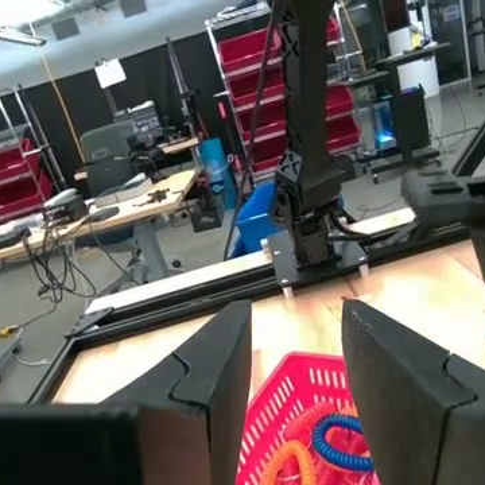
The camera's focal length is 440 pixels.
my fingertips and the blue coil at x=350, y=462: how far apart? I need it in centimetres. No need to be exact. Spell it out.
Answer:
twenty-two centimetres
